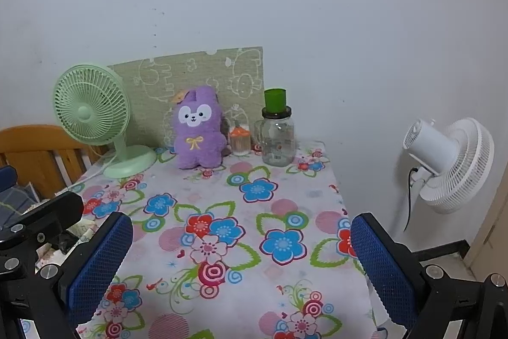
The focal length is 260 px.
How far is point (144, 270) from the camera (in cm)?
38.9
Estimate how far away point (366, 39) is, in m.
0.638
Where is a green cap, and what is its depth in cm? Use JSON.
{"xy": [275, 98], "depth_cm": 60.2}
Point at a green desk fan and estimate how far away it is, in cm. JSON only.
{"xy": [89, 96], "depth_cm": 54.0}
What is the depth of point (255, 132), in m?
0.772
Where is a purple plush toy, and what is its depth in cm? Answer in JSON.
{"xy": [198, 144], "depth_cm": 66.8}
